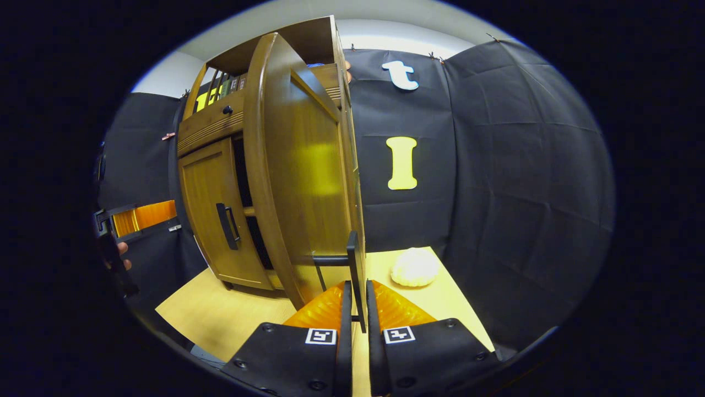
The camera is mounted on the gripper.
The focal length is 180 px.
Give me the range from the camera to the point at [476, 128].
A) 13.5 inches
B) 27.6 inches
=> B
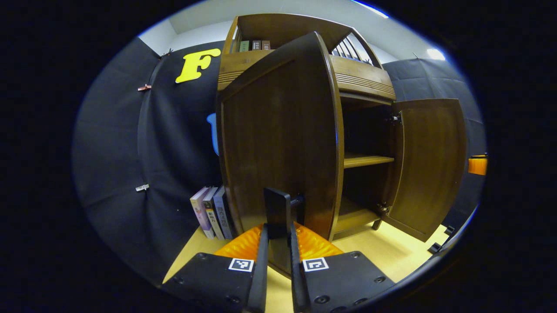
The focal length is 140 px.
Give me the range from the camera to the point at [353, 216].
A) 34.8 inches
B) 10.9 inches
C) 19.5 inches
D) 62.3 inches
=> C
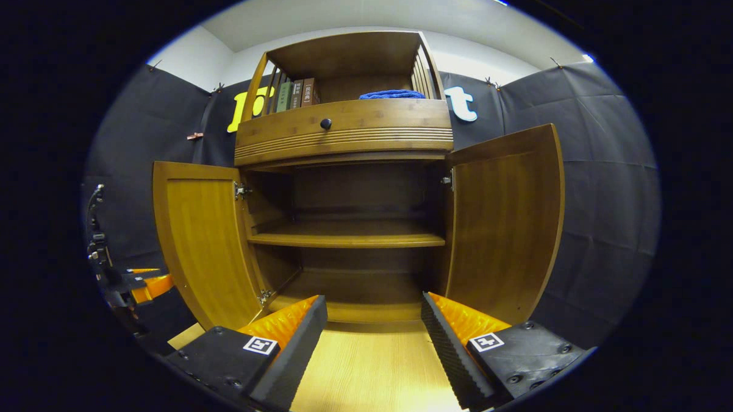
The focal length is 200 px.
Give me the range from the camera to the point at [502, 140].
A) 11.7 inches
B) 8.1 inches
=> B
